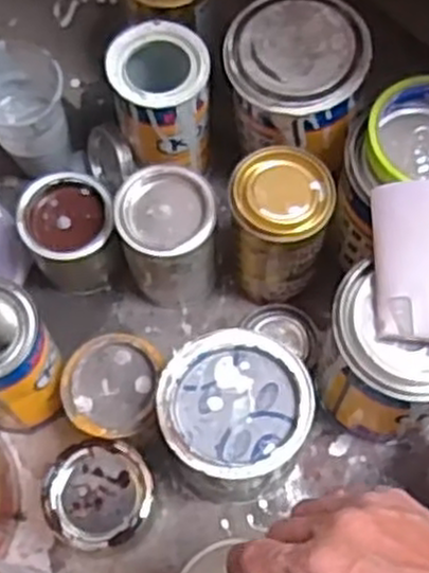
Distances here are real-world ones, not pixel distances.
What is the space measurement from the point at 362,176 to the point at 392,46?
272mm

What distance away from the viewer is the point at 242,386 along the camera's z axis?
536 mm

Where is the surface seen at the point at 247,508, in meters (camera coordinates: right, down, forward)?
(0.025, 0.169, 0.604)

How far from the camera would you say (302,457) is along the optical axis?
0.62 m

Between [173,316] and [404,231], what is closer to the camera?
[404,231]

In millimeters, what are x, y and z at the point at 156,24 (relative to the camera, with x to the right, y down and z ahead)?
(-43, -196, 621)

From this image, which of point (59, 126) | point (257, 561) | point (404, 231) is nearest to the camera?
point (257, 561)

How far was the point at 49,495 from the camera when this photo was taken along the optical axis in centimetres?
54.8

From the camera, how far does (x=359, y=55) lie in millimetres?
593

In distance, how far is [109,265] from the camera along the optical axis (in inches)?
26.76

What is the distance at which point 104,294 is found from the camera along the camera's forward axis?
2.261 feet

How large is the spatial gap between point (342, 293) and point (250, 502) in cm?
18.7

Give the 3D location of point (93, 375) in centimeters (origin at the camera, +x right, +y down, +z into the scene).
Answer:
(-8.7, 6.5, 58.4)

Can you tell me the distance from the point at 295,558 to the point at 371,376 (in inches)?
6.85

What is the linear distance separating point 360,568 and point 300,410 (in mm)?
178

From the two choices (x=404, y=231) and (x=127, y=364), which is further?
(x=127, y=364)

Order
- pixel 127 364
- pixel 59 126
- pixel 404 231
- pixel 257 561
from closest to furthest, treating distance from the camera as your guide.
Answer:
pixel 257 561, pixel 404 231, pixel 127 364, pixel 59 126

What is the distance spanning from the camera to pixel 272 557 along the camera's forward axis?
14.47 inches

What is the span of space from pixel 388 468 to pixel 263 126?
0.28 meters

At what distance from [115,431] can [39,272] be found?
0.18 m

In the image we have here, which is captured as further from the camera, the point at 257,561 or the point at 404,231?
the point at 404,231

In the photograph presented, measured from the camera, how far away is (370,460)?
62.0cm

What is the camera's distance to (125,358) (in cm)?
58.2
